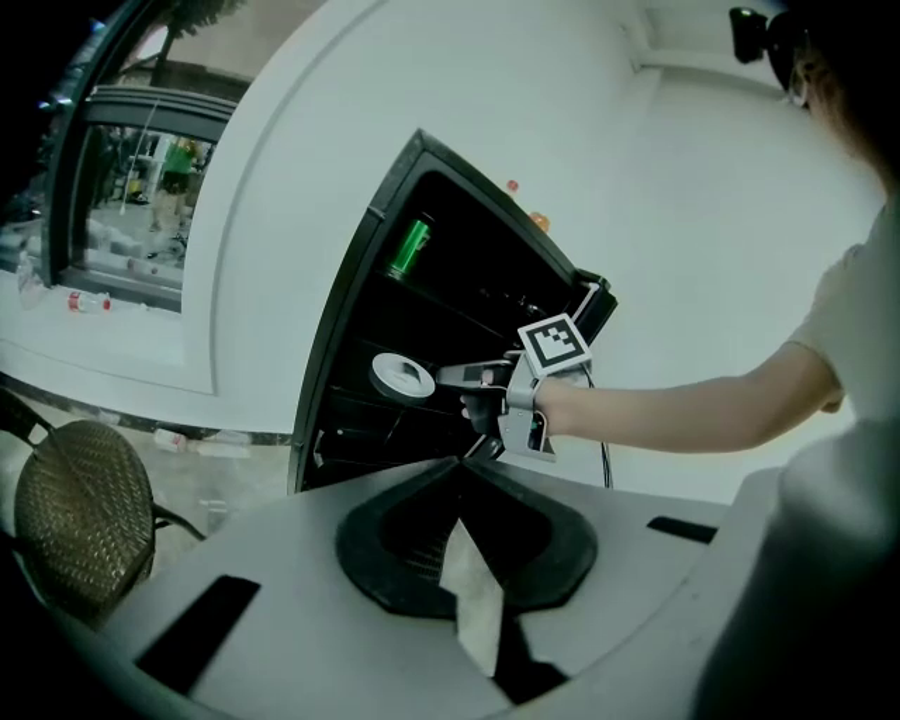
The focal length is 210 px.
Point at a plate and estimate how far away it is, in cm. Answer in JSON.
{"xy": [402, 376], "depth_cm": 42.7}
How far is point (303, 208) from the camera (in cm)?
33.9
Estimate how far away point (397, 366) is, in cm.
44.4
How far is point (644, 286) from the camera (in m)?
0.497
